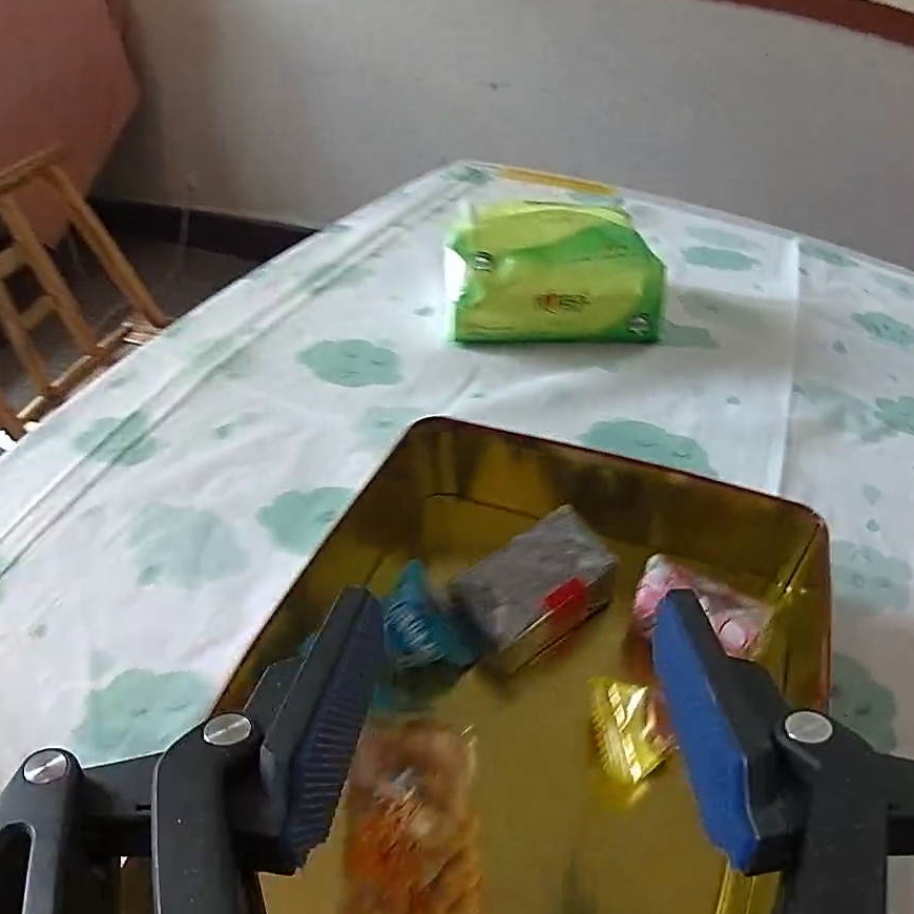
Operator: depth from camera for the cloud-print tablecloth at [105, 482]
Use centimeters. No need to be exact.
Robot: 30 centimeters
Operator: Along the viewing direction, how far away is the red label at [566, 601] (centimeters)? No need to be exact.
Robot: 23 centimeters
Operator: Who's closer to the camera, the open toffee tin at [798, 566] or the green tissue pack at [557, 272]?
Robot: The open toffee tin
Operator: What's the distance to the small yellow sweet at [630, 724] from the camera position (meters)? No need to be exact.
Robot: 0.20 meters
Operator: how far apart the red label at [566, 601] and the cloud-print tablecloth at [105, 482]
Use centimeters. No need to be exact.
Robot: 26 centimeters
